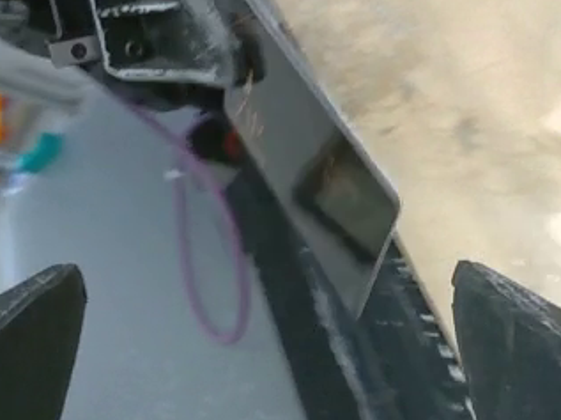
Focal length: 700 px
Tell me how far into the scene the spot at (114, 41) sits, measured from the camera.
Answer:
Roughly 0.25 metres from the viewpoint.
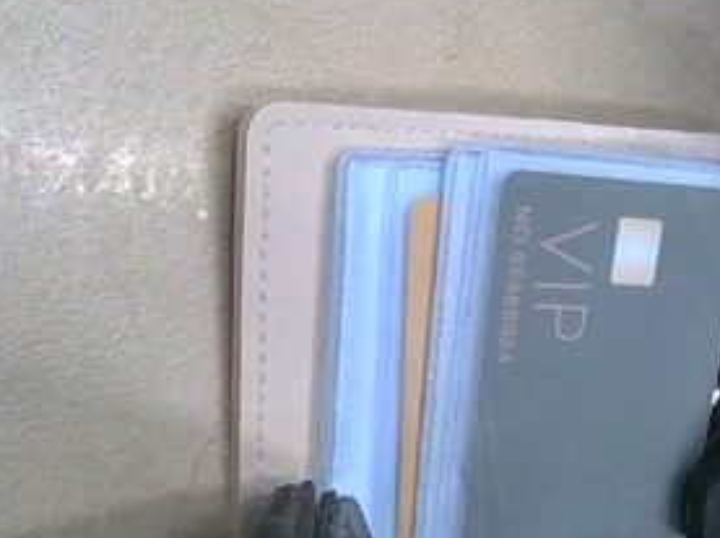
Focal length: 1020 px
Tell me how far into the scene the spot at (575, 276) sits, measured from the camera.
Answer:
Roughly 0.16 metres from the viewpoint.
